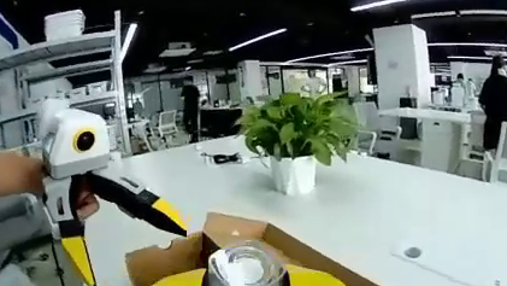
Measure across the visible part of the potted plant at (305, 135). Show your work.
Actual size: about 24.1 cm
Endpoints: (278, 98), (326, 165)
Size in pixels = sqrt((326 - 278)^2 + (165 - 98)^2) = 82 px
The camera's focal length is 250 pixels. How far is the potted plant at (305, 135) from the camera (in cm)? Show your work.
Distance from the camera = focal length * actual size / size in pixels = 250 * 24.1 / 82 = 73.5 cm
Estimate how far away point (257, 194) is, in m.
0.833
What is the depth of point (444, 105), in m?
3.879
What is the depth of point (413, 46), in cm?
407.3
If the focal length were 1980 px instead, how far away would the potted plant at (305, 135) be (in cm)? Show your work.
Distance from the camera = focal length * actual size / size in pixels = 1980 * 24.1 / 82 = 581.9 cm
